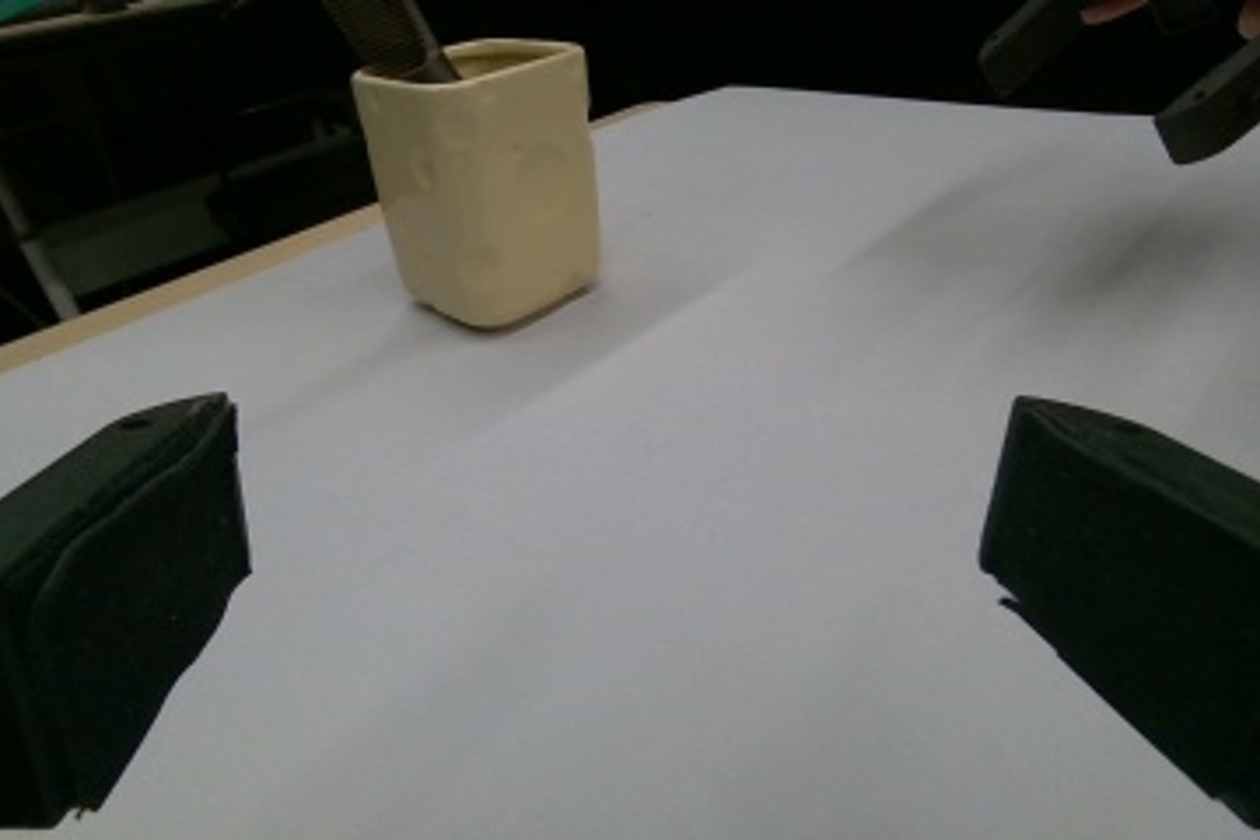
**Question:** Is the horizontal gap from the dark wide-toothed comb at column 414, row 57 to the left edge bigger than half the image width?
**Answer:** no

**Question:** A crop window starts centred on the image; to bring it closer to the dark wide-toothed comb, should it slide left or right?
**Answer:** left

